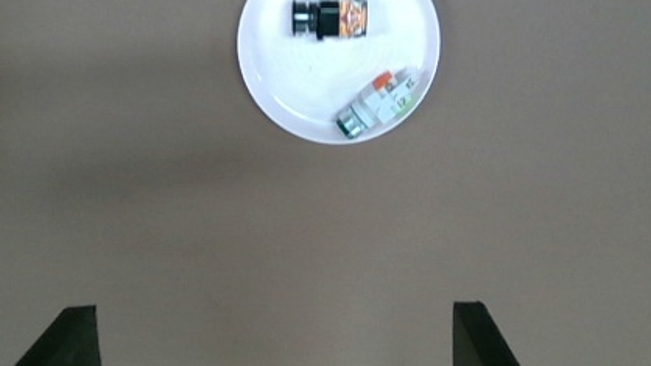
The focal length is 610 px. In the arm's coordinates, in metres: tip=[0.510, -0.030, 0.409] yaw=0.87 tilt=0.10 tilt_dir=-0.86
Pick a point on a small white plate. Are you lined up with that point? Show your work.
Small white plate: pixel (302, 78)
Where the gripper would land: (305, 65)
Error right in the picture ≈ -0.002 m
Error up in the picture ≈ -0.013 m
Picture right, in the arm's axes = (cos(yaw), sin(yaw)) = (cos(0.87), sin(0.87)) = (0.645, 0.764)
Picture up, in the arm's axes = (-sin(yaw), cos(yaw)) = (-0.764, 0.645)
Move = error right × picture right + error up × picture up = -0.002 × (0.645, 0.764) + (-0.013) × (-0.764, 0.645) = (0.009, -0.010) m
Goal = tip + move = (0.510, -0.030) + (0.009, -0.010) = (0.519, -0.040) m
Length of the move = √(0.009² + (-0.010)²) = 0.013 m
Lined up (within 0.02 m)? 0.013 < 0.02, so yes
